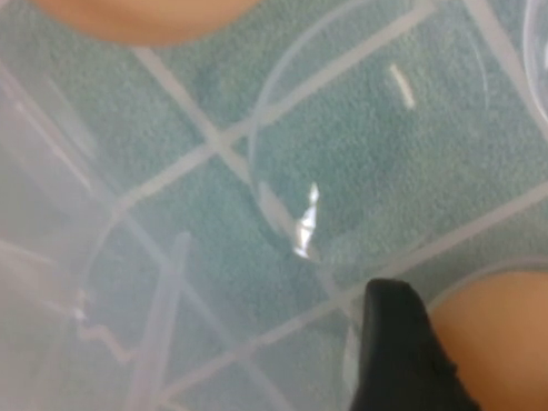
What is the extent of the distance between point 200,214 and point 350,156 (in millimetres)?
30

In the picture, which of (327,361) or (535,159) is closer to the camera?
(535,159)

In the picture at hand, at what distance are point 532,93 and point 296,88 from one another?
1.51 inches

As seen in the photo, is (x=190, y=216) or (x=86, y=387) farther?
(x=86, y=387)

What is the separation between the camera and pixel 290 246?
0.126 meters

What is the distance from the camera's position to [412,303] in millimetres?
103

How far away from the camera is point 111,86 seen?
11.2 centimetres

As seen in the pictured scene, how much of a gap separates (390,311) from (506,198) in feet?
0.114

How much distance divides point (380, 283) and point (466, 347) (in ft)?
0.056

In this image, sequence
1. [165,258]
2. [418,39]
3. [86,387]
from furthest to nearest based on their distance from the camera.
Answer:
1. [86,387]
2. [165,258]
3. [418,39]

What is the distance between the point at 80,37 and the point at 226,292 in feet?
0.179

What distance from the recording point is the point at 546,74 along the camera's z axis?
0.108m

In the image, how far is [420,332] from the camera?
0.093m

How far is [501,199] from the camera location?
0.392 ft

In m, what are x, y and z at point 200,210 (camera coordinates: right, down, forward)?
(-0.013, 0.001, 0.123)

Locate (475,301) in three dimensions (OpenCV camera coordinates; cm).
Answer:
(3.3, 1.6, 11.1)

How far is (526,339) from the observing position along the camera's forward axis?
0.106 metres

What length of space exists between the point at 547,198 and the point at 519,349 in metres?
0.029

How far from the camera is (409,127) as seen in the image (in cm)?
11.3

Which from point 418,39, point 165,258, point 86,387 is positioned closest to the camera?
point 418,39

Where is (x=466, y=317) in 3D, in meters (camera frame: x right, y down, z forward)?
(0.031, 0.018, 0.110)

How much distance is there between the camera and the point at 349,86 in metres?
0.110
